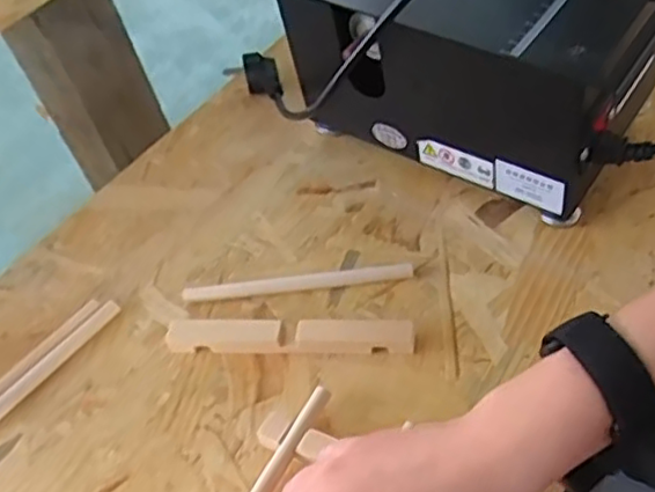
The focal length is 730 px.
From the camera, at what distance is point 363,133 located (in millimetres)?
553

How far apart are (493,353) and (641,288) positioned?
10.9 cm

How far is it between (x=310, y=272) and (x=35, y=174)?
1.28m

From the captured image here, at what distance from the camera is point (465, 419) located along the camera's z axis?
1.026 feet

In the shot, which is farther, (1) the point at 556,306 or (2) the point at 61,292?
(2) the point at 61,292

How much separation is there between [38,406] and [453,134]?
1.006 feet

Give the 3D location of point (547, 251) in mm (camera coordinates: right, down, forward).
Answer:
(150, 4, 476)

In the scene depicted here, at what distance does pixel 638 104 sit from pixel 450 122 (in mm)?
172

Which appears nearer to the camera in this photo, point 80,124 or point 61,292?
point 61,292

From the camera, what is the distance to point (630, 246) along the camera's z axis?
468mm

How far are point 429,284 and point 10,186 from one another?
4.452 feet

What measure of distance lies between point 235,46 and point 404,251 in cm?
131.8

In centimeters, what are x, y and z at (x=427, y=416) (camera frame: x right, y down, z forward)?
(6.0, 9.9, 41.8)

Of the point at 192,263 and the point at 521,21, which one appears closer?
the point at 521,21

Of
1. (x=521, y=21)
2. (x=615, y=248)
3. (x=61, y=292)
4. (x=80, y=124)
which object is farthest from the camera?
(x=80, y=124)

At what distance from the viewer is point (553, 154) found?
0.44m

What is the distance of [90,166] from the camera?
0.85 meters

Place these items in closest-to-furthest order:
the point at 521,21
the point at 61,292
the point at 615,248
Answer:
the point at 521,21
the point at 615,248
the point at 61,292

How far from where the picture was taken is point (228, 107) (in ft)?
2.06

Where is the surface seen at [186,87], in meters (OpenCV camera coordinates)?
(-0.299, -0.352, 1.730)

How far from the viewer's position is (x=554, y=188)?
1.518 ft

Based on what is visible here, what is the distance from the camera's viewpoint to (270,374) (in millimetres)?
458

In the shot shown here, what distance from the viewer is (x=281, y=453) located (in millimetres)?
404
